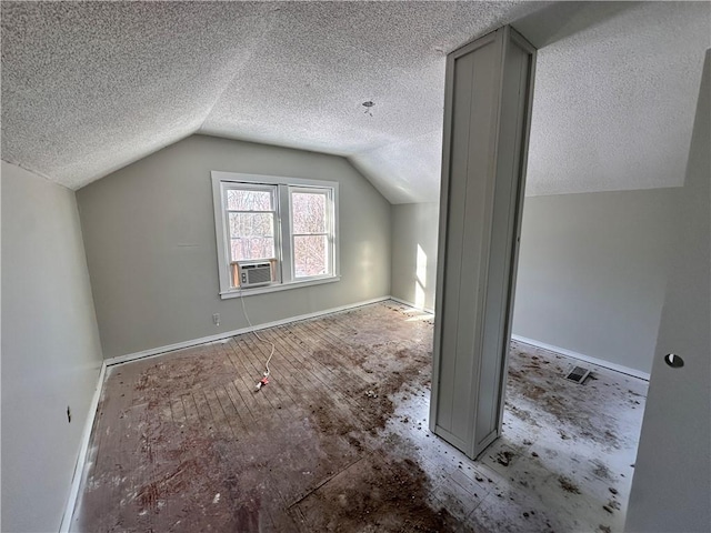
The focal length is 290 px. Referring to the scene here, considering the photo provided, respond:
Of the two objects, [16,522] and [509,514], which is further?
[509,514]

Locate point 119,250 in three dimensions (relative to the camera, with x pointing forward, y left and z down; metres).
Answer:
(2.92, 2.36, -0.16)

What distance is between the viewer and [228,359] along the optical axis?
3111mm

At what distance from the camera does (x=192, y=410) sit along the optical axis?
7.53 feet

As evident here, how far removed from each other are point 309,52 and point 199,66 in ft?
1.96

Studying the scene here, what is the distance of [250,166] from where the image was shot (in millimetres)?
3602

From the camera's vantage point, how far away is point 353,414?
7.36 feet

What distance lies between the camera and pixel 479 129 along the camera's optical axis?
158 cm

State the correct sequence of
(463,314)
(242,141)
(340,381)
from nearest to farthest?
(463,314) < (340,381) < (242,141)

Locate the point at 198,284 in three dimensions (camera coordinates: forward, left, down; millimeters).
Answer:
(3404, 1833, 214)

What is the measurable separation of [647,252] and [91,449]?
14.9 feet

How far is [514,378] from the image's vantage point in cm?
269

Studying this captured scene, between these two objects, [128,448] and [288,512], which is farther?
[128,448]

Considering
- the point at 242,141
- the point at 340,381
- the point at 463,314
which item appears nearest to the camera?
the point at 463,314

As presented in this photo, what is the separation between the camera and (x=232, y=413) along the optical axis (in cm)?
226

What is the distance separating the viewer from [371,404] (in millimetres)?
2357

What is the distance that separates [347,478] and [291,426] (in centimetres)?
60

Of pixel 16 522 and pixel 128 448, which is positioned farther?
pixel 128 448

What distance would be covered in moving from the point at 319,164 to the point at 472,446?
145 inches

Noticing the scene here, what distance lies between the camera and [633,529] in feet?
3.91

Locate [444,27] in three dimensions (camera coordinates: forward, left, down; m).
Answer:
(1.42, -0.44, -1.17)

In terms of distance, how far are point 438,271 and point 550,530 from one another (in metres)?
1.38

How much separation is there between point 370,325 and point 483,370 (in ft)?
7.89
